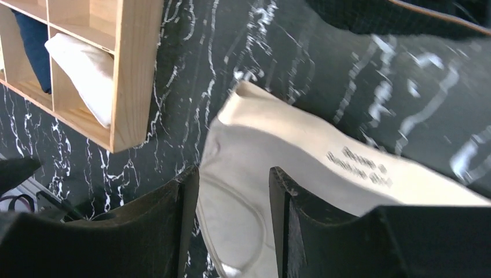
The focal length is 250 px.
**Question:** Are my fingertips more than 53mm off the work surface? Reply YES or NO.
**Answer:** YES

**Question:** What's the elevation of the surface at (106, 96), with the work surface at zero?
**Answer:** 41mm

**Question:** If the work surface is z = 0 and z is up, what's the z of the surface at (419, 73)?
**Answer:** 0mm

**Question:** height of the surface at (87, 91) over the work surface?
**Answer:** 47mm

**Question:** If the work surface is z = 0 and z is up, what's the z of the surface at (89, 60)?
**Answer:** 41mm

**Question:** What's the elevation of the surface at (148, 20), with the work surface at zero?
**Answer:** 17mm

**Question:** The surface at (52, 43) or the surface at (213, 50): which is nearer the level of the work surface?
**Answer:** the surface at (213, 50)

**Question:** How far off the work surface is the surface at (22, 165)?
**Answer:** 134mm

